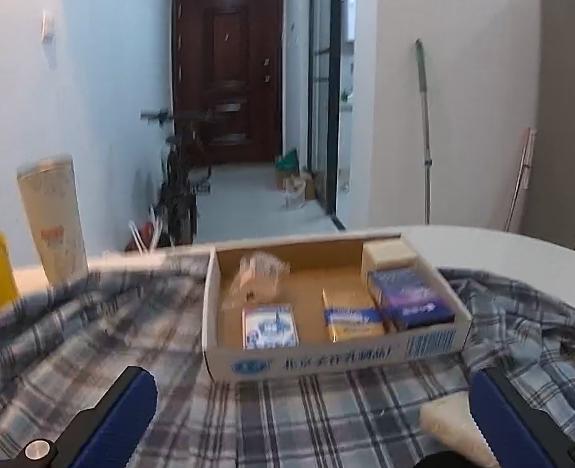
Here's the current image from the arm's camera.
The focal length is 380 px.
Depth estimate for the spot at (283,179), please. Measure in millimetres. Maybe 3349 millimetres.
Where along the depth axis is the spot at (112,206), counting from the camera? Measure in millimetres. I'd estimate 1851 millimetres.
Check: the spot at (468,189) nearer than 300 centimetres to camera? Yes.
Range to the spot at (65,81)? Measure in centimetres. I'd say 120.4 centimetres.
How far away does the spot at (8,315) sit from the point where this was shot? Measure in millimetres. Maybe 287 millimetres.
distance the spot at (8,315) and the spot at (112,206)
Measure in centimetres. Somewhere around 171.2 centimetres.
